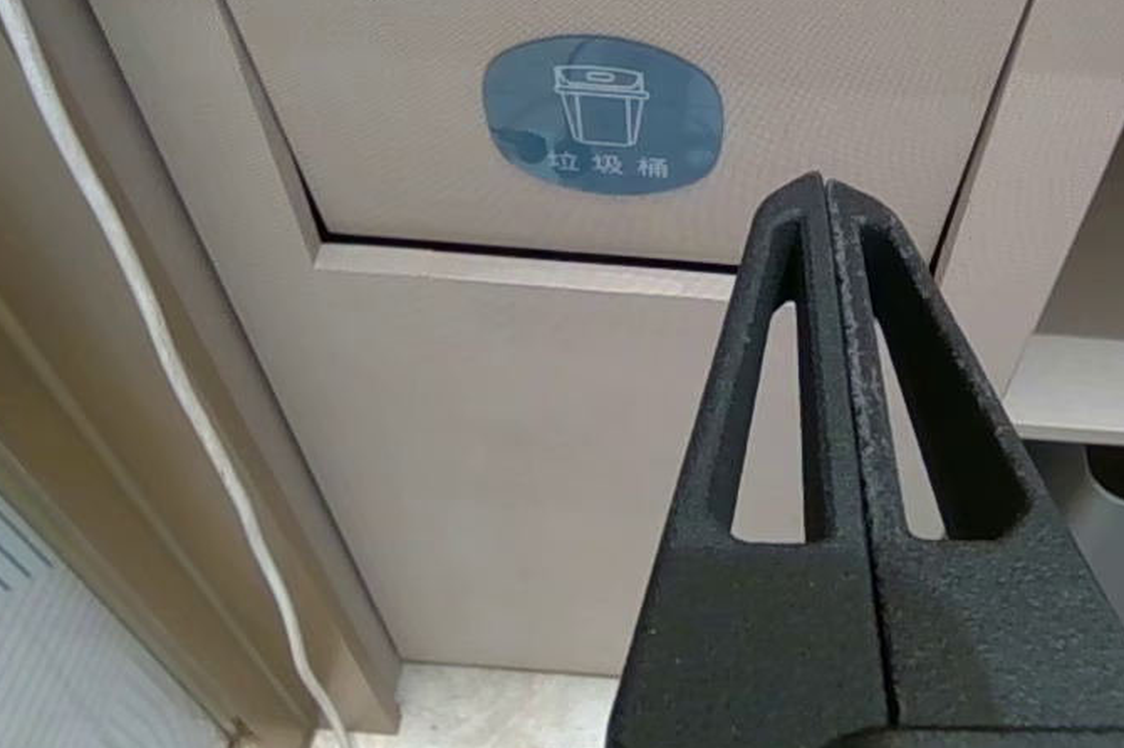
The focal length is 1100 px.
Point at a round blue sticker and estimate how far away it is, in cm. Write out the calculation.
Pixel: (599, 108)
Opposite edges: (485, 115), (722, 115)
Size in the image = 722 − 485 = 237 px
Actual size ≈ 9.8 cm
Distance from the camera = focal length × actual size / size in the image = 1100 × 9.8 / 237 = 45.5 cm
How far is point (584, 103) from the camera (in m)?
0.444
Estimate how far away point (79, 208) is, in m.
0.435
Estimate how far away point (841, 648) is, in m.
0.071
